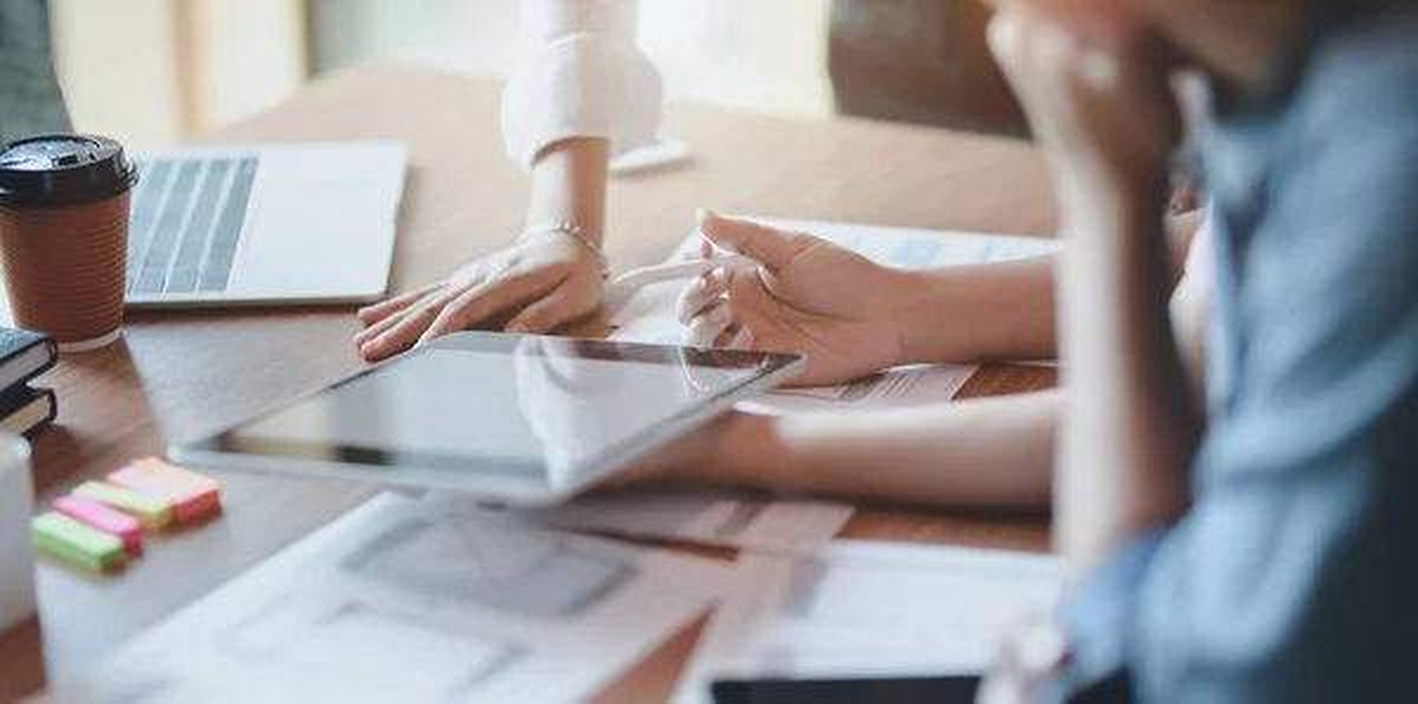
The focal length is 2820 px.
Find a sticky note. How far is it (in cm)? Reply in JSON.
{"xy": [171, 487], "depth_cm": 128.1}
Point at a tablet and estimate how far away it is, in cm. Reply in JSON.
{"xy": [499, 414], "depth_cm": 126.4}
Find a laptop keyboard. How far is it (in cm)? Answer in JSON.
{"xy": [187, 223], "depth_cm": 161.3}
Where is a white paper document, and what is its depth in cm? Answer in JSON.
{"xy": [875, 246], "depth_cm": 158.5}
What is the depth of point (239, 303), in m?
1.52
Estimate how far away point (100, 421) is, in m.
1.37
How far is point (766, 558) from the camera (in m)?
1.23
